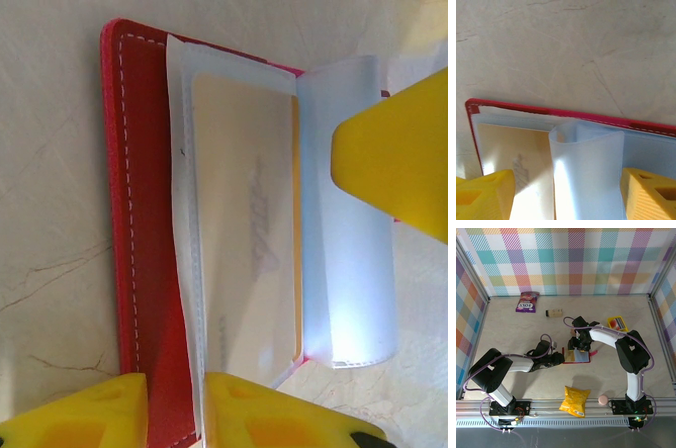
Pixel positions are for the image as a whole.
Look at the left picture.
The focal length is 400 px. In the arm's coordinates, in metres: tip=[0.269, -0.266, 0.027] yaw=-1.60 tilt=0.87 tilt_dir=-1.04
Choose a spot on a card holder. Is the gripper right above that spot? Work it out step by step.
Card holder: pixel (146, 254)
Going straight down, the gripper lands at: (165, 390)
Error right in the image ≈ -0.006 m
Error up in the image ≈ 0.033 m
Image right, in the arm's axes = (cos(yaw), sin(yaw)) = (cos(-1.60), sin(-1.60)) = (-0.029, -1.000)
Image up, in the arm's axes = (-sin(yaw), cos(yaw)) = (1.000, -0.029)
Move = error right * image right + error up * image up = -0.006 * (-0.029, -1.000) + 0.033 * (1.000, -0.029) = (0.033, 0.005) m
Target = tip + move = (0.269, -0.266) + (0.033, 0.005) = (0.302, -0.261) m
Distance to move = sqrt(0.033^2 + 0.005^2) = 0.033 m
Lined up (within 0.02 m)? 0.033 >= 0.02, so no
